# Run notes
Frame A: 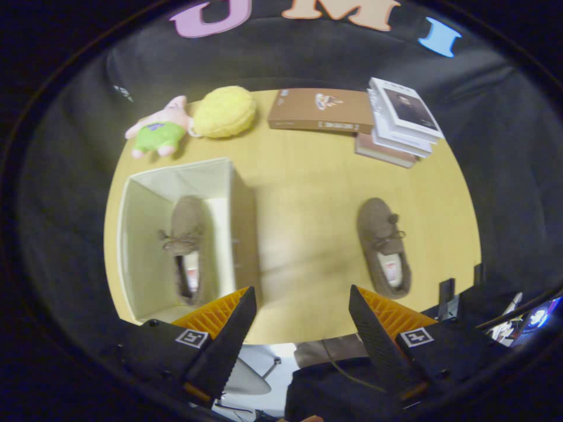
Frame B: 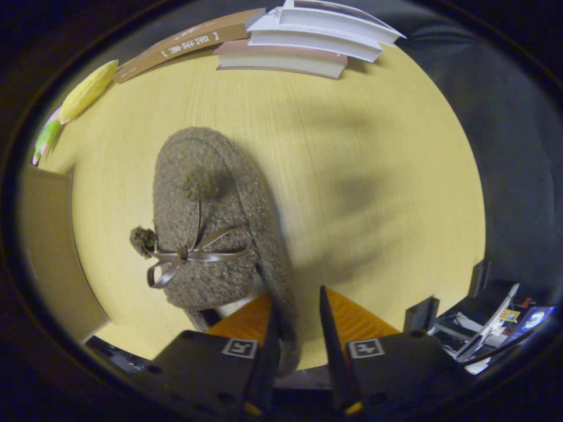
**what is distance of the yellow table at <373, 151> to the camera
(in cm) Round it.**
18cm.

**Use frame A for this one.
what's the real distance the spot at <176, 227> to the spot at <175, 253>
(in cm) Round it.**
6cm.

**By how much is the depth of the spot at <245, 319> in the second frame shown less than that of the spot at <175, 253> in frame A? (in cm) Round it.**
22cm.

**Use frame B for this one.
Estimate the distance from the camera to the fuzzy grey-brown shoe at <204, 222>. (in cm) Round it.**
10cm.

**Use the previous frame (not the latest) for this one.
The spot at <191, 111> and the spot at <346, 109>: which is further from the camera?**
The spot at <191, 111>.

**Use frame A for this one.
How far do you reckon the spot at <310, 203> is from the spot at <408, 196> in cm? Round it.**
26cm.

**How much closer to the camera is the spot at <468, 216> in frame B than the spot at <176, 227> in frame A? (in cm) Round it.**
15cm.

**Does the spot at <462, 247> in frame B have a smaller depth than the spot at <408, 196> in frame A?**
Yes.

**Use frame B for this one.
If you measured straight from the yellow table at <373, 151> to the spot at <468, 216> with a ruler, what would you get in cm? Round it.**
20cm.

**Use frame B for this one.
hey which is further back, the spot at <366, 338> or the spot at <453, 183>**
The spot at <453, 183>.

